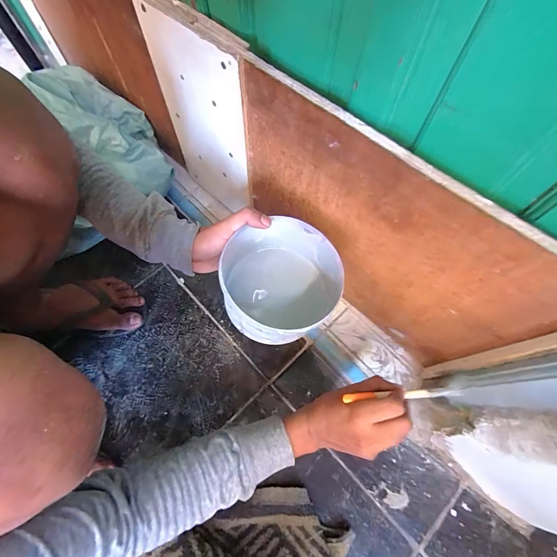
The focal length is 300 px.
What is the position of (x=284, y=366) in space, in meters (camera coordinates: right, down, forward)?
(0.011, 0.151, 0.522)

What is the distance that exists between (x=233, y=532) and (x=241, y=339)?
268 mm

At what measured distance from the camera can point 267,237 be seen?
0.395 m

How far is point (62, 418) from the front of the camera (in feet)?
0.576

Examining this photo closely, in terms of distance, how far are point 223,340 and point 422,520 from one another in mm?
399

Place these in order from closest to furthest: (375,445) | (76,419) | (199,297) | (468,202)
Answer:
1. (76,419)
2. (468,202)
3. (375,445)
4. (199,297)

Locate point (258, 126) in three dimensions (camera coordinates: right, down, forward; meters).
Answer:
(-0.025, -0.189, 0.379)

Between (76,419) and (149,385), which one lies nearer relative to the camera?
(76,419)

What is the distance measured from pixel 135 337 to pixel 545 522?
2.115ft

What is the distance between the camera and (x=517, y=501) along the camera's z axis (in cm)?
40.2

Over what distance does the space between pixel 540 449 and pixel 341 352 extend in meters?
0.269

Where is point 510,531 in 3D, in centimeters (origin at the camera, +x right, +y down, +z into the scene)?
(32.9, 35.9, 43.0)

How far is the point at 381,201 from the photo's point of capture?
31.4 cm

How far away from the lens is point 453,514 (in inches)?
17.14

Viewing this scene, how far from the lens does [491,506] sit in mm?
440

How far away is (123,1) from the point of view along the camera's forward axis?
39.5 centimetres

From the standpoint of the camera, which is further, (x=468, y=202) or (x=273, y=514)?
(x=273, y=514)

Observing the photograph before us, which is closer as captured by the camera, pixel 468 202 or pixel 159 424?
pixel 468 202

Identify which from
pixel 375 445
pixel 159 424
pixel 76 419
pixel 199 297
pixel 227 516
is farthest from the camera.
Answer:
pixel 199 297

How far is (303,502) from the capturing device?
0.423 metres

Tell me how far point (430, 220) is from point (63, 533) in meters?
0.405

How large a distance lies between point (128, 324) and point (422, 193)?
0.486 meters

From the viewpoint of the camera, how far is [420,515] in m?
0.437
